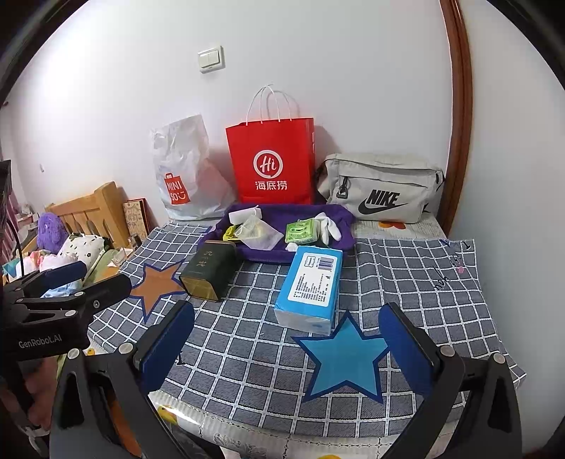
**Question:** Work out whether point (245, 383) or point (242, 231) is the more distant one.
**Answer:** Point (242, 231)

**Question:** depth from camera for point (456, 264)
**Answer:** About 40.7 centimetres

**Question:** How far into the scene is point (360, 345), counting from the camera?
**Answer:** About 30.2 centimetres

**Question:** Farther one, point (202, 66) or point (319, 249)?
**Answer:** Point (202, 66)

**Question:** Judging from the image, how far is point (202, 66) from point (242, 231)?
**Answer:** About 57.7 centimetres

